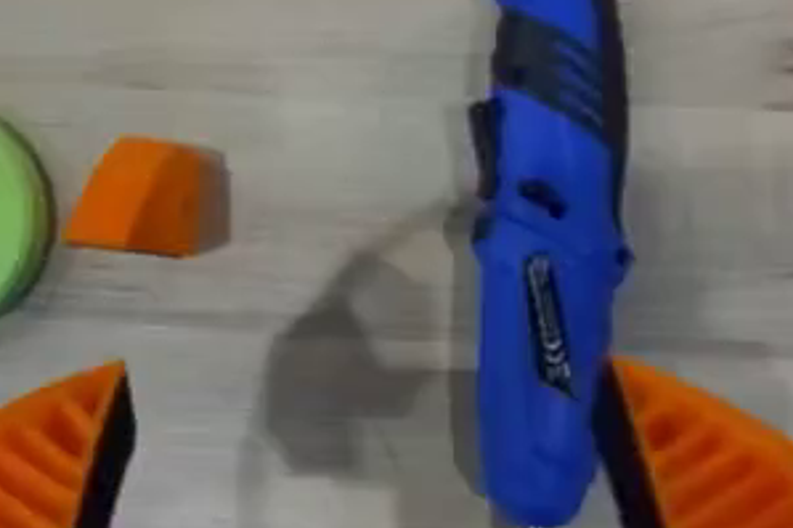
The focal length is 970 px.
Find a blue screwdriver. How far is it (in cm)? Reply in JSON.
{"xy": [552, 131], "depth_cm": 33.0}
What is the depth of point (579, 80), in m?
0.329
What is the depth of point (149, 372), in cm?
38.3
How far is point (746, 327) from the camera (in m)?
0.366
